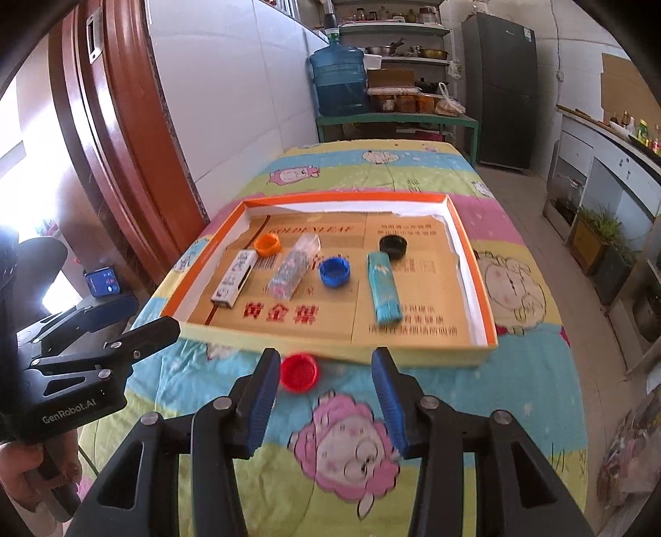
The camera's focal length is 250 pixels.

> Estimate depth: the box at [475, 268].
around 20.5 cm
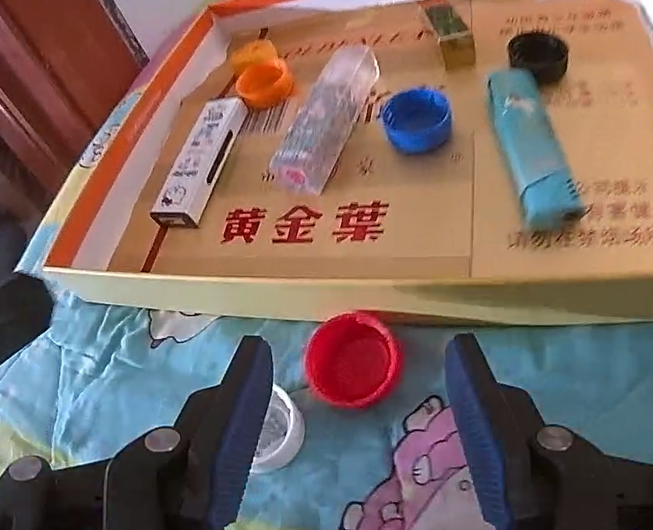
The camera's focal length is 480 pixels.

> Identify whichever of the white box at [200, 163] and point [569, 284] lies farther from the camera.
the white box at [200, 163]
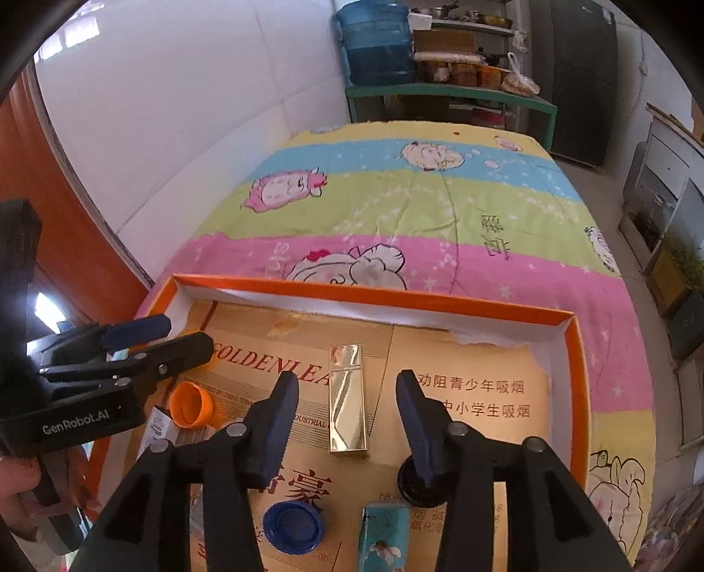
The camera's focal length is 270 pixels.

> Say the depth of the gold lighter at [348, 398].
around 13.0 cm
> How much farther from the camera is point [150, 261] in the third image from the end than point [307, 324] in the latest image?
20.1 cm
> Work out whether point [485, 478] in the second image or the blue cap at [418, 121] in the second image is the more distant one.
the blue cap at [418, 121] in the second image
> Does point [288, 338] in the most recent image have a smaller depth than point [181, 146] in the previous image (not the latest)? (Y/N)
Y
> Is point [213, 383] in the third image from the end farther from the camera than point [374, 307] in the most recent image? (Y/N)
Y
